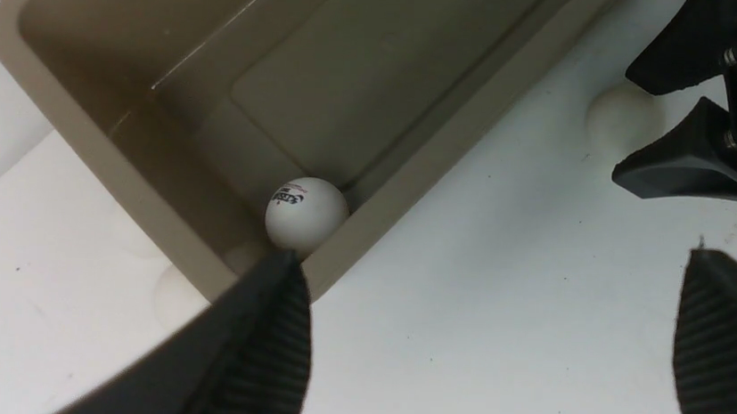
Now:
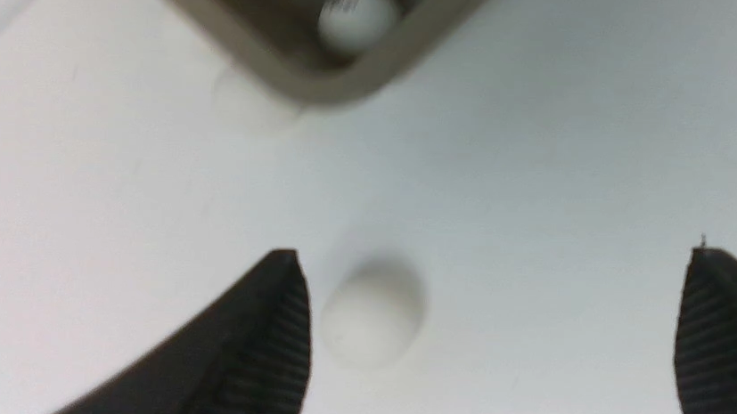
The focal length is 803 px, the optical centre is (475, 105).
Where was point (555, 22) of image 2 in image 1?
[494, 216]
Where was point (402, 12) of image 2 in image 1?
[348, 201]
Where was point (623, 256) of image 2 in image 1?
out of view
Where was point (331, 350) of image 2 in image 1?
out of view
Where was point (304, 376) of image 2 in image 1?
on the gripper
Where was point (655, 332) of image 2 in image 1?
out of view
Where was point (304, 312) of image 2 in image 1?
on the gripper
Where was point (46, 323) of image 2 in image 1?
out of view
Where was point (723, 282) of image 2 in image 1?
on the gripper
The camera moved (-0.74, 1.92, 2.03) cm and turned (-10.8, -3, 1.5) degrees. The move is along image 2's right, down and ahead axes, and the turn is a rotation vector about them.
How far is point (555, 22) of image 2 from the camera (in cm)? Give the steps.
Same point in image 1: (494, 216)
Lens distortion: small
Corrected for the turn = (494, 216) rotated by (10.8, 3, -1.5) degrees = (537, 63)
Parallax in y = 63 - 22 = 41 px
Pixels from centre = 63 - 105 = -42 px
Depth = (focal length * move down - pixels from centre * move ahead) / parallax = (803 * 1.92 - (-42) * 2.03) / 41 = (1541.76 - (-85.26)) / 41 = 1627.02 / 41 = 39.7 cm
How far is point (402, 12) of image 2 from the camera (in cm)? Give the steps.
Same point in image 1: (348, 201)
Lens distortion: small
Corrected for the turn = (348, 201) rotated by (10.8, 3, -1.5) degrees = (392, 52)
Parallax in y = 52 - 12 = 40 px
Pixels from centre = 52 - 105 = -53 px
Depth = (focal length * move down - pixels from centre * move ahead) / parallax = (803 * 1.92 - (-53) * 2.03) / 40 = (1541.76 - (-107.59)) / 40 = 1649.35 / 40 = 41.2 cm
